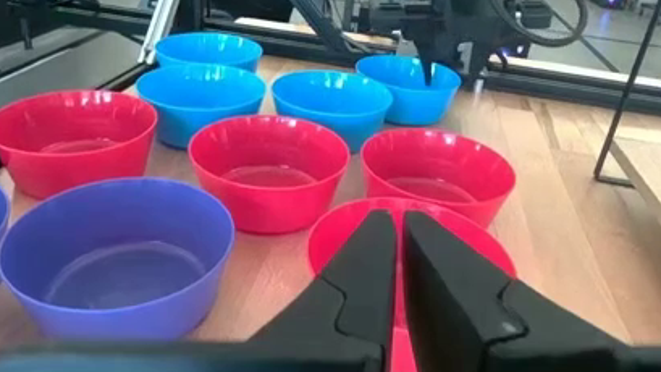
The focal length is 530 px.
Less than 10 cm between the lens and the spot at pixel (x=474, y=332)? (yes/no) yes
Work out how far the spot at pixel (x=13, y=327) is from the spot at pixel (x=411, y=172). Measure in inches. My estimate is 11.4 in.
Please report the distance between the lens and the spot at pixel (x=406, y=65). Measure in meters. Its depth is about 0.578 m.
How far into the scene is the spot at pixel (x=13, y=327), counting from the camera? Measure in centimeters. It's 28.0 cm away.
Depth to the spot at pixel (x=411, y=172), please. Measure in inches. Depth: 16.9 in.
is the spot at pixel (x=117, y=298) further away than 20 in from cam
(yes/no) no
